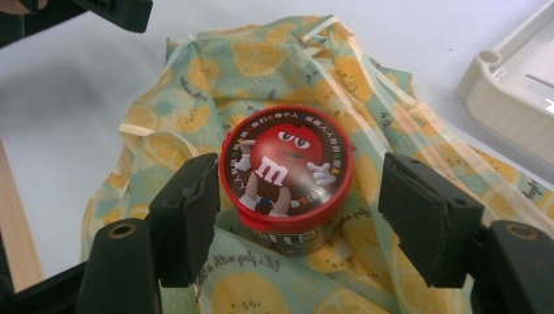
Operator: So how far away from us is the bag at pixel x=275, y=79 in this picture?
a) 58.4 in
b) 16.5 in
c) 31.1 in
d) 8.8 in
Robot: d
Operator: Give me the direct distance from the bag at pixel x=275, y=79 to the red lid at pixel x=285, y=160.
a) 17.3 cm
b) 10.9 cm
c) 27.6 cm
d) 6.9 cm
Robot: b
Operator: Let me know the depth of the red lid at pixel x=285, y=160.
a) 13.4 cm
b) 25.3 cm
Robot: a
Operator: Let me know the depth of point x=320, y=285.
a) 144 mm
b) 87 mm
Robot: a
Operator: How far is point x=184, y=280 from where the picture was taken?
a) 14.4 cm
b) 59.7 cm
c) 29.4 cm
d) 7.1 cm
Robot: d
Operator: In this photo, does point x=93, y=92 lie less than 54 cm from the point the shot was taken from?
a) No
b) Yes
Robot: b
